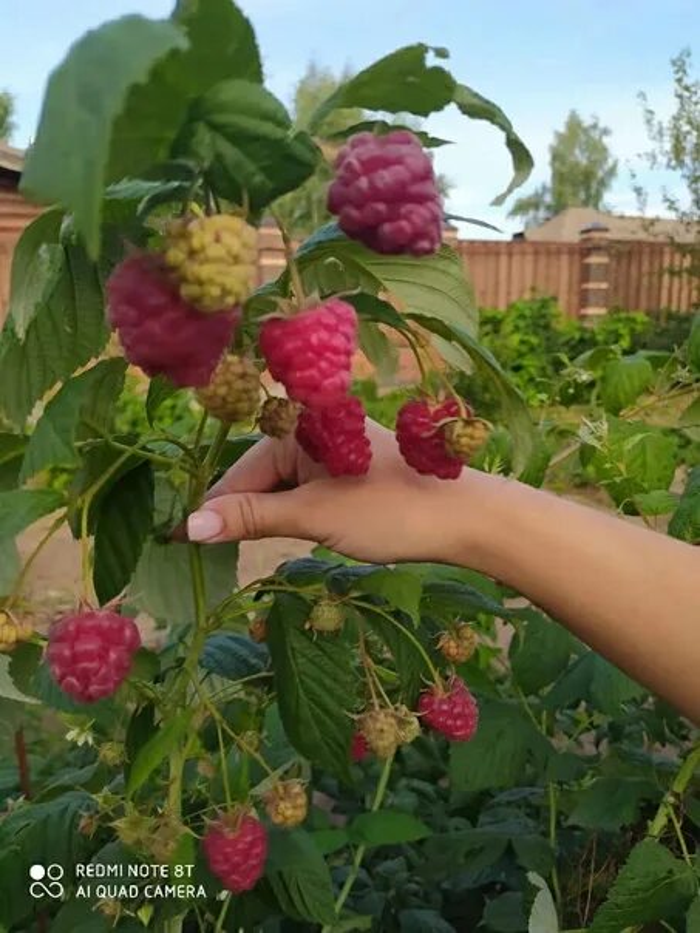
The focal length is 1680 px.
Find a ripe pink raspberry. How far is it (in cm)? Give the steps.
Pixel: (164, 323)
Edges: (113, 272), (212, 371)
Size in pixels = sqrt((212 - 113)^2 + (371 - 272)^2) = 140 px
True size: about 3.1 cm
Depth = focal length * true size / size in pixels = 1680 * 3.1 / 140 = 37.2 cm
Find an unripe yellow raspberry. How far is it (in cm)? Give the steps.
Pixel: (212, 260)
Edges: (193, 218), (231, 306)
Size in pixels = sqrt((231 - 193)^2 + (306 - 218)^2) = 96 px
True size: about 2.1 cm
Depth = focal length * true size / size in pixels = 1680 * 2.1 / 96 = 36.8 cm
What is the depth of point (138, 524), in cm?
50.7
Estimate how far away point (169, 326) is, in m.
0.373
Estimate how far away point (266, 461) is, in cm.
53.4
